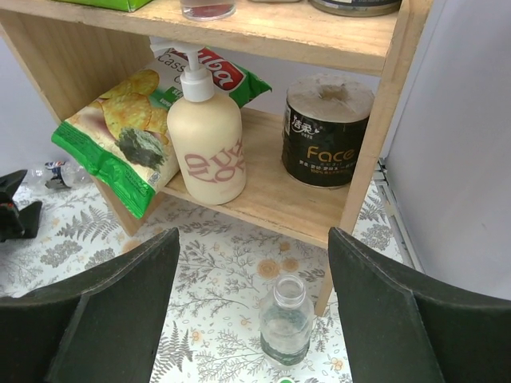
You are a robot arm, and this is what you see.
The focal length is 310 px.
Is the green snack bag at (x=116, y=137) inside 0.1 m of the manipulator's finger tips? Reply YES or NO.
NO
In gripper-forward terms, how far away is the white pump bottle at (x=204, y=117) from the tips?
0.17 m
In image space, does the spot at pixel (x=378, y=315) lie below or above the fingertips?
Below
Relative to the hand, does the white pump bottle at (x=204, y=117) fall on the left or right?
Left
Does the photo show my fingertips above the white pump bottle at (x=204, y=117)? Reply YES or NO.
NO
